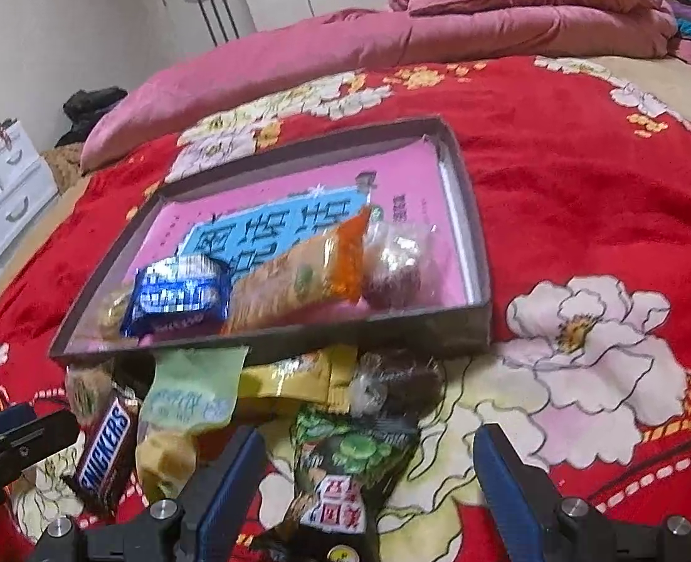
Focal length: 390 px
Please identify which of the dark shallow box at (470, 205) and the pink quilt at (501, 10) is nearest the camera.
The dark shallow box is the nearer one.
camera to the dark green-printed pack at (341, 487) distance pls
Looks like 11.7 centimeters.
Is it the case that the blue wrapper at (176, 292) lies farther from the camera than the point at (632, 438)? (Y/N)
Y
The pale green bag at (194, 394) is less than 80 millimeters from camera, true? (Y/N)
N
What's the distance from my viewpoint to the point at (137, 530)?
It's about 6.1 centimeters away.
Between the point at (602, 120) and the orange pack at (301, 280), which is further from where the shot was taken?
the point at (602, 120)
